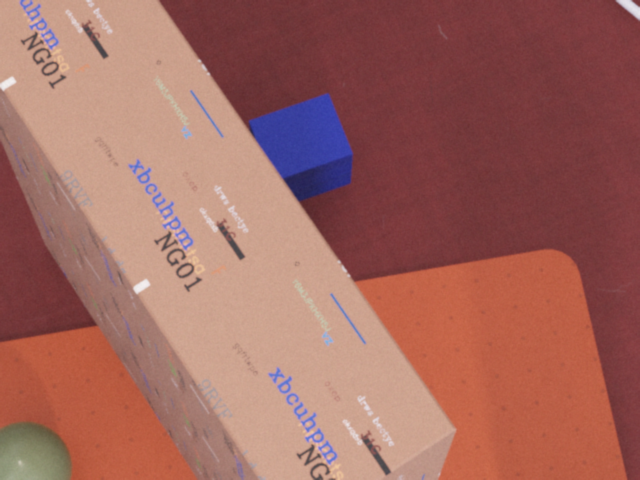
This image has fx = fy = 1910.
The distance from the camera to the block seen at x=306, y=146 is 0.834 meters.
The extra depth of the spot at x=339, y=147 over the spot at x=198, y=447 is 0.127 meters.
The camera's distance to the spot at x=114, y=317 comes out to 0.718 meters.
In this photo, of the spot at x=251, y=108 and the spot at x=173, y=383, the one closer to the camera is the spot at x=173, y=383.
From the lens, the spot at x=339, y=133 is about 0.836 meters away.
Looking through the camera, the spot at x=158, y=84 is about 0.590 meters away.
